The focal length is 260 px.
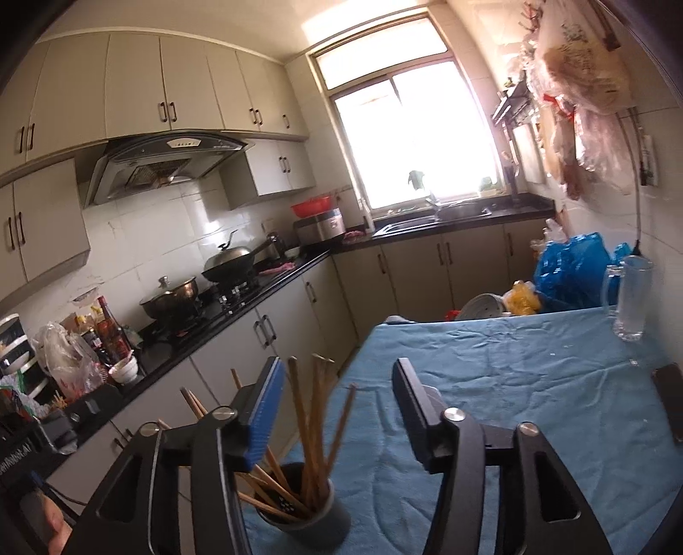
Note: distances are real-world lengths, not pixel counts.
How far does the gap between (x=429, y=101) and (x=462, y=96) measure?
0.275m

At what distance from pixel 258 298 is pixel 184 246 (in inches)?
26.53

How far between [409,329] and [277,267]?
1.072 metres

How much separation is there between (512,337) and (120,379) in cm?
109.7

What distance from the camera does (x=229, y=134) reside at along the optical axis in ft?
4.116

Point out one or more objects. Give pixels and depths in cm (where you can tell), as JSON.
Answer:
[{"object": "clear glass mug", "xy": [631, 299]}, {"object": "cloth-covered table", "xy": [533, 384], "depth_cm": 31.8}]

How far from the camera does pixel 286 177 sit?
1783 millimetres

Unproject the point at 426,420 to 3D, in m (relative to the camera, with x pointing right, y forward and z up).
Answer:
(0.030, 0.076, -0.041)

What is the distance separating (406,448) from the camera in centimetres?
31.4

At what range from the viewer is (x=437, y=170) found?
1747 mm

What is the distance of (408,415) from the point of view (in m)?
0.089

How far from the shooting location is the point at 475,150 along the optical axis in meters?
1.529

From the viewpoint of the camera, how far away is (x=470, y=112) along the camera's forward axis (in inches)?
55.57

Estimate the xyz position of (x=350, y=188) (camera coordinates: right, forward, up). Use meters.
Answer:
(0.119, 2.029, 0.877)

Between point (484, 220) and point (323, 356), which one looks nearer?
point (484, 220)

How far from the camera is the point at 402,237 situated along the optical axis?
147.1cm

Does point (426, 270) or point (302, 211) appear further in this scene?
point (302, 211)

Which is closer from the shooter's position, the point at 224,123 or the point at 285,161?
the point at 224,123
